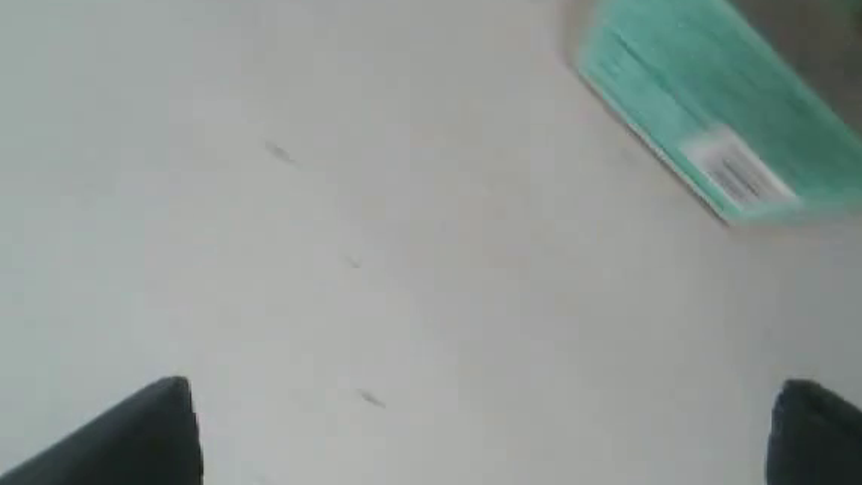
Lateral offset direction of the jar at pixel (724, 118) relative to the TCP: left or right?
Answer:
Right.
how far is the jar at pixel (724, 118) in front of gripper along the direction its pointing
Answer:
About 65 millimetres.
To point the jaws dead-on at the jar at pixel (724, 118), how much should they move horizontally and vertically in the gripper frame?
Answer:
Right: 53 millimetres; up: 38 millimetres.
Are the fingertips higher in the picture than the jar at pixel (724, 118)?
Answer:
No.
